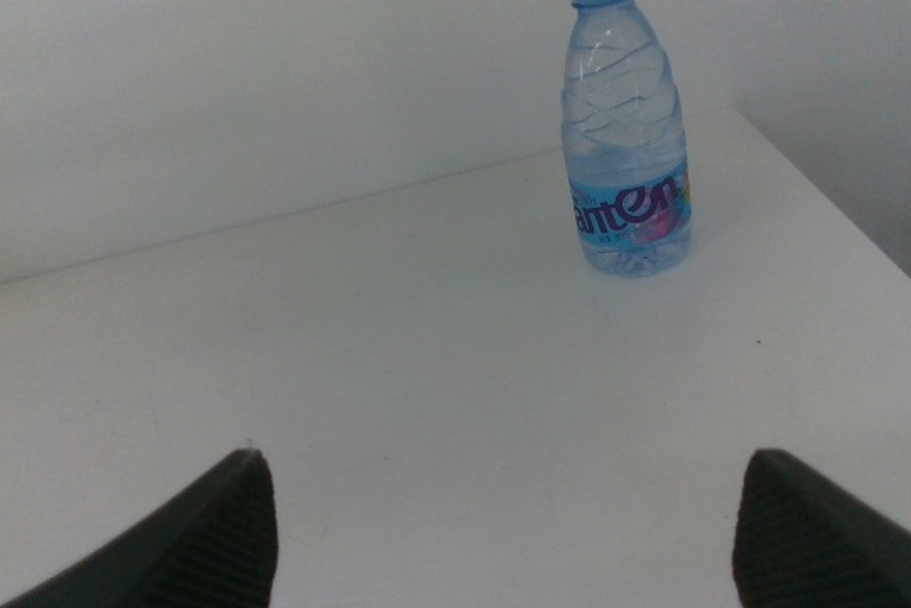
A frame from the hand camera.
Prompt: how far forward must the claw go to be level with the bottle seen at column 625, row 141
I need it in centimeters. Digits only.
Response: 30.1

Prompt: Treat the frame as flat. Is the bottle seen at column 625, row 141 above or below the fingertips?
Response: above

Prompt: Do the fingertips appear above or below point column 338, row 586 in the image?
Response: above

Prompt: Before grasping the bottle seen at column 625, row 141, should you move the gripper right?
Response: yes

